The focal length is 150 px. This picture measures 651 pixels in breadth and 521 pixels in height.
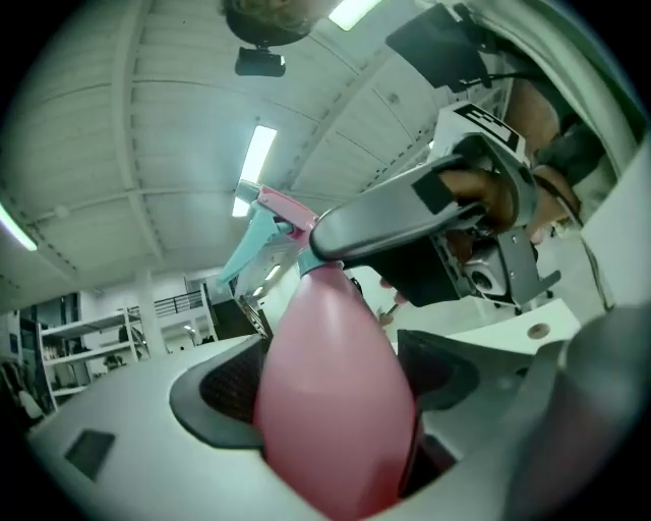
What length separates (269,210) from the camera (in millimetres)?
155

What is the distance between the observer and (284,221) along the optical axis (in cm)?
16.0

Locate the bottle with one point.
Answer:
[332, 397]

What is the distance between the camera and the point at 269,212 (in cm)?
15.5

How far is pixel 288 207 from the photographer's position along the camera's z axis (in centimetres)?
16.0

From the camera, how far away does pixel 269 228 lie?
0.152 metres
